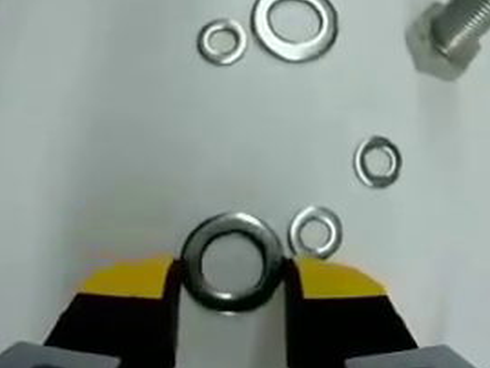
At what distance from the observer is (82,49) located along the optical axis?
141 millimetres

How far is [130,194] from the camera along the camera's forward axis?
0.136 m

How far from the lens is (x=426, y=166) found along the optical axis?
142 millimetres

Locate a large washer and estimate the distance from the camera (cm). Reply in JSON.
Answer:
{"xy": [233, 263], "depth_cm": 13.5}

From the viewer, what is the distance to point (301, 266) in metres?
0.111

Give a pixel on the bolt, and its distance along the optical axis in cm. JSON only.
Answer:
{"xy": [476, 11], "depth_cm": 10.7}

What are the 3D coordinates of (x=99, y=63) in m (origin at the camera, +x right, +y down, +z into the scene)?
(-0.058, -0.047, 0.141)

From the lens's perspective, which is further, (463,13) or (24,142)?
(24,142)

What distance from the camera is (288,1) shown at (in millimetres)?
147

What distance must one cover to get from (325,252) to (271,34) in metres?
0.086

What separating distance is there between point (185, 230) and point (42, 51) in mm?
95

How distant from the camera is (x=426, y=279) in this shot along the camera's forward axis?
137 mm

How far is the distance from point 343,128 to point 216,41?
60 millimetres

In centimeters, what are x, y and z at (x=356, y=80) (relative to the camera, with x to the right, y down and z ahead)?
(4.4, -3.9, 14.4)

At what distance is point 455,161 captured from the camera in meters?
0.142

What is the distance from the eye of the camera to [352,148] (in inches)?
5.56

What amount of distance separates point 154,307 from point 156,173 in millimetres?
63

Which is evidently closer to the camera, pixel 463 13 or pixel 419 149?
pixel 463 13
